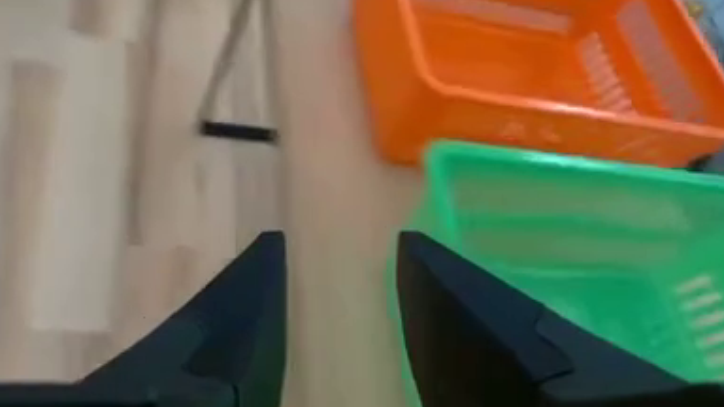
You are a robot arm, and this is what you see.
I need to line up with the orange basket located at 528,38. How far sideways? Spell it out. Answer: eleven centimetres to the right
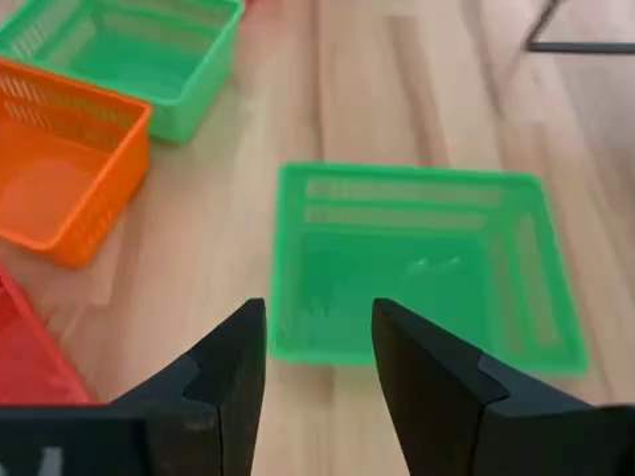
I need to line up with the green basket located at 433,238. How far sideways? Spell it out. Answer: nine centimetres to the right
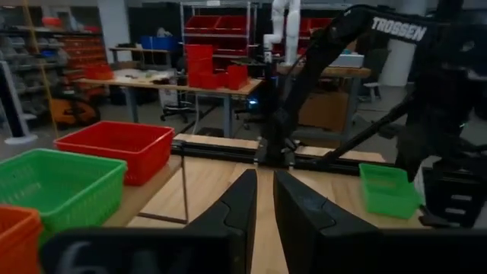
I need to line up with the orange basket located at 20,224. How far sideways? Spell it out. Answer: twenty centimetres to the left
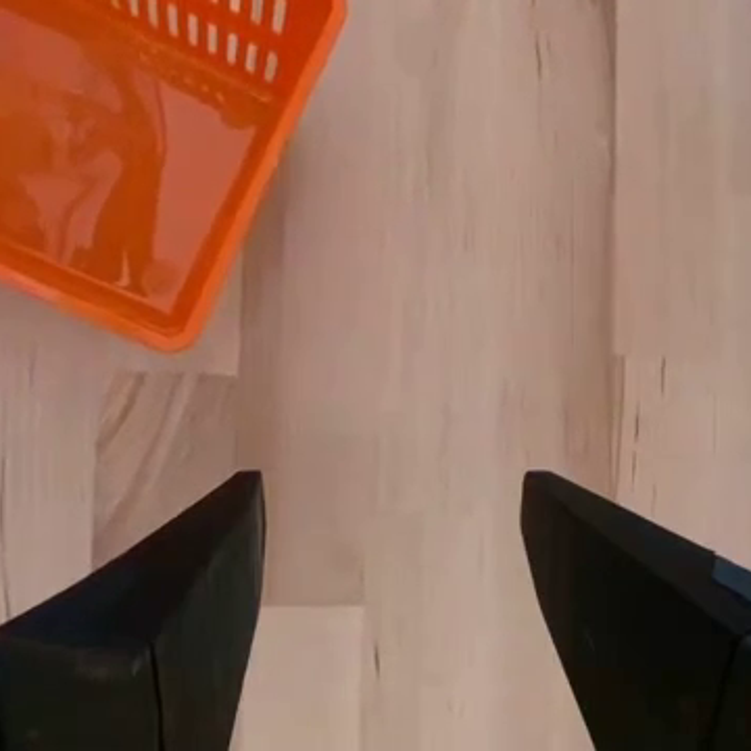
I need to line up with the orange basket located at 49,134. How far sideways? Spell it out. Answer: eleven centimetres to the left
